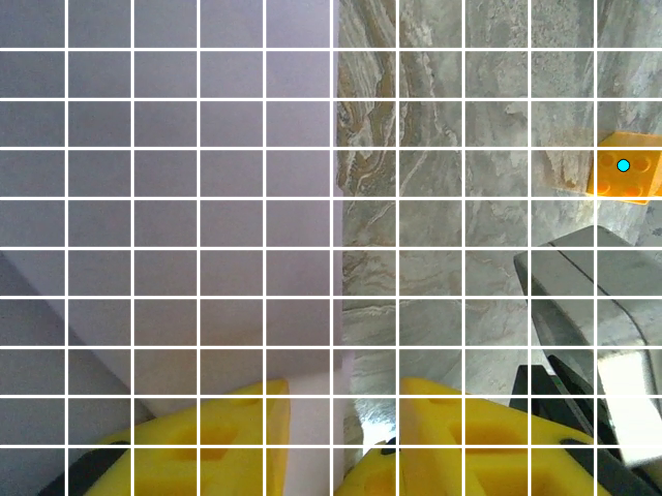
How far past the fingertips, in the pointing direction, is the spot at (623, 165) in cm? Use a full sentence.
Ignoring sideways offset, the spot at (623, 165) is ahead of the fingertips along the approach axis by 16.3 cm.
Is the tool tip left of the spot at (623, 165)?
yes
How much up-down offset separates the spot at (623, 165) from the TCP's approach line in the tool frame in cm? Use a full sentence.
The gripper's vertical error to the spot at (623, 165), expressed in its own frame, is 1.5 cm up.
